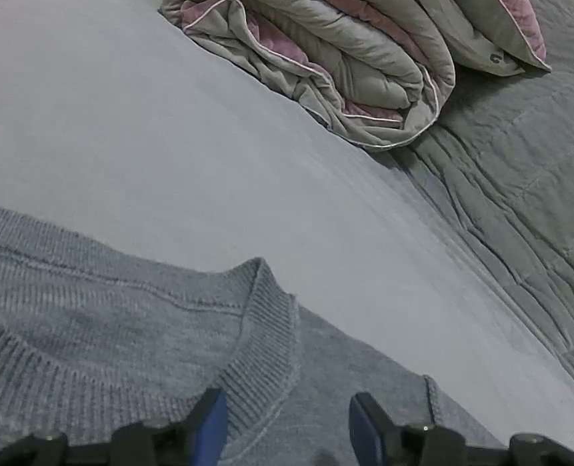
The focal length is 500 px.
> Between the spot at pixel (126, 239) and the spot at pixel (337, 183), what's the distance?
Options: 58.5 cm | 33.2 cm
33.2 cm
> What's the range from the camera to the spot at pixel (337, 183)?
Options: 78.3 cm | 49.2 cm
49.2 cm
> closer one? the spot at pixel (103, 2) / the spot at pixel (126, 239)
Options: the spot at pixel (103, 2) | the spot at pixel (126, 239)
the spot at pixel (126, 239)
> What depth does the camera see the spot at pixel (483, 279) at?
Options: 39.2 cm | 60.7 cm | 25.3 cm
60.7 cm
> Along the viewing direction, how far away is the spot at pixel (453, 20)?
Options: 38.0 cm | 76.7 cm | 18.8 cm
76.7 cm
> Nearer to camera: the spot at pixel (46, 111), or the spot at pixel (525, 12)?
Options: the spot at pixel (46, 111) | the spot at pixel (525, 12)
the spot at pixel (46, 111)
> Distance of the spot at pixel (525, 12) relative to the spot at pixel (103, 2)?
Options: 28.0 cm | 69.6 cm | 44.2 cm | 17.8 cm
69.6 cm
